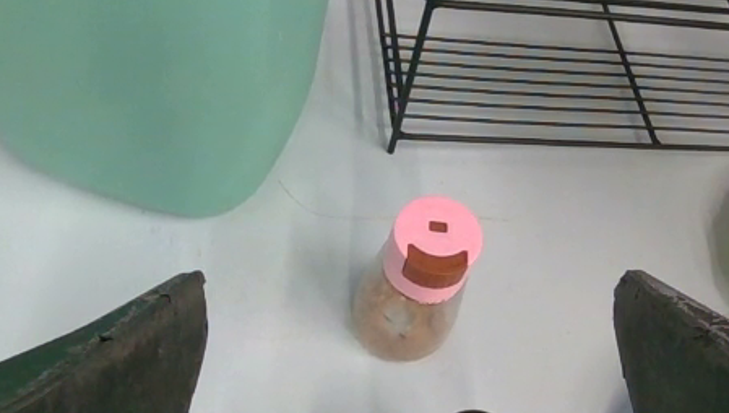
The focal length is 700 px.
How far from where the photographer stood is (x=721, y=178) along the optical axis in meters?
0.543

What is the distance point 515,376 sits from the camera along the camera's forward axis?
1.417 ft

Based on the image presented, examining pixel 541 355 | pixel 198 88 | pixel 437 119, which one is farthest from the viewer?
pixel 437 119

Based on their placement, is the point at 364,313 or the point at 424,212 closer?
the point at 424,212

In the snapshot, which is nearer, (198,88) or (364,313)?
(198,88)

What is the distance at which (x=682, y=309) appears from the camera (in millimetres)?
112

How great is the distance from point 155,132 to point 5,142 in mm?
131

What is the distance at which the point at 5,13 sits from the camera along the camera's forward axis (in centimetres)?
32.2

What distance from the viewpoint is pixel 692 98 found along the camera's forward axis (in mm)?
586

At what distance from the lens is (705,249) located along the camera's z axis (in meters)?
0.503

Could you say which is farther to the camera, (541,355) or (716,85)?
(716,85)

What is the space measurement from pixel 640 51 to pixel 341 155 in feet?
0.989

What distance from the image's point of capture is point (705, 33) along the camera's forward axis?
63.5 centimetres

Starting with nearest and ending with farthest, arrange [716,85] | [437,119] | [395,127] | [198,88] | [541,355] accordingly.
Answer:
[198,88], [541,355], [395,127], [437,119], [716,85]

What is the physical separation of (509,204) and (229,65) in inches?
9.60

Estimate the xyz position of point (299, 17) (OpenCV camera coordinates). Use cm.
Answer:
(-3.3, -9.8, 36.5)

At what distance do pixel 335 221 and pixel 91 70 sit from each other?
18.8cm

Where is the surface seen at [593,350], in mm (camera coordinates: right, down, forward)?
(151, 94, 449)

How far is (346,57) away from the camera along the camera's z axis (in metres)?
0.555

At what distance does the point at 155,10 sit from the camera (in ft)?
0.973

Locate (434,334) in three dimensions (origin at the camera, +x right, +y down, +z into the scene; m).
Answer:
(0.042, 0.074, 0.407)

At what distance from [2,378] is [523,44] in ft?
1.814

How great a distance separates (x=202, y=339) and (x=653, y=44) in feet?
1.894
